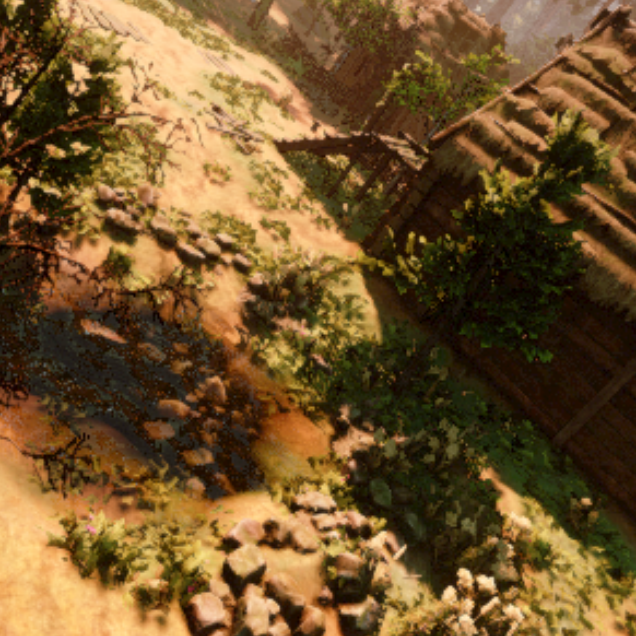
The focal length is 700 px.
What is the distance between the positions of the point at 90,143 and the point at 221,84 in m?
12.4

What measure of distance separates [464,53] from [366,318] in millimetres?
20087

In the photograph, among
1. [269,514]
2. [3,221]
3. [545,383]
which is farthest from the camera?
[545,383]

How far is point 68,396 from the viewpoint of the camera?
10457 millimetres

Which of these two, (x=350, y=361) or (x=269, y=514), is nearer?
(x=269, y=514)

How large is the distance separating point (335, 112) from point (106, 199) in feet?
54.0

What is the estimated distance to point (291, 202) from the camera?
17.6 m

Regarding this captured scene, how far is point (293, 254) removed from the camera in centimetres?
1621

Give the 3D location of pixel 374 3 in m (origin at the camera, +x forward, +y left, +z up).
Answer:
(27.52, -2.28, 12.92)

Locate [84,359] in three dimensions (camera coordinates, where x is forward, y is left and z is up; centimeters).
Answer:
(1145, 386, -63)

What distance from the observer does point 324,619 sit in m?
9.08

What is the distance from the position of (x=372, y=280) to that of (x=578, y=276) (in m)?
4.59

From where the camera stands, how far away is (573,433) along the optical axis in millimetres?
14805

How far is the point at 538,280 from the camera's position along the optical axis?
1279 cm

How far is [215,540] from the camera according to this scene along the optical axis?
9.47 m

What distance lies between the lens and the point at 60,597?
7.47 metres

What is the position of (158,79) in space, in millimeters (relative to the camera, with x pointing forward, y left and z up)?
(19113, 4548, 6809)

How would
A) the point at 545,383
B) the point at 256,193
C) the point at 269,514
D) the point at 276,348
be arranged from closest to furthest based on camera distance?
the point at 269,514 → the point at 276,348 → the point at 545,383 → the point at 256,193

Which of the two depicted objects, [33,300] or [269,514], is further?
[33,300]

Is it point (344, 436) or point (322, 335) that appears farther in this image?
point (322, 335)

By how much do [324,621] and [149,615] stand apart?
2.27 m

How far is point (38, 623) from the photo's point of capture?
7.14m

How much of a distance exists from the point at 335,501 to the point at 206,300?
4756 mm
